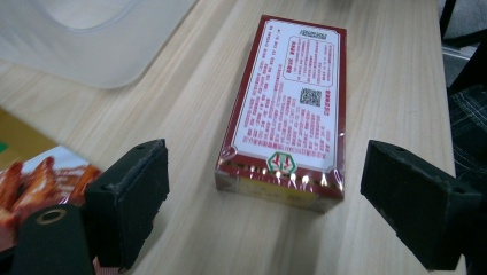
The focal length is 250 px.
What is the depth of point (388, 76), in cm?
17.8
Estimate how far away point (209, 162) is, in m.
0.139
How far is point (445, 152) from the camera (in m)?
0.147
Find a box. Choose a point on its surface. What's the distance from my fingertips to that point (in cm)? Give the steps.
Where the fingertips would meet: at (266, 151), depth ≈ 11.2 cm
Box: at (281, 160), depth ≈ 11.5 cm
Ahead = object depth − fingertip depth = 11.5 − 11.2 = 0.3 cm
Right of the fingertips ≈ 0.8 cm
Down from the fingertips ≈ 0.4 cm
Total distance = √(ahead² + right² + down²) = √(0.3² + 0.8² + 0.4²) = 0.9 cm
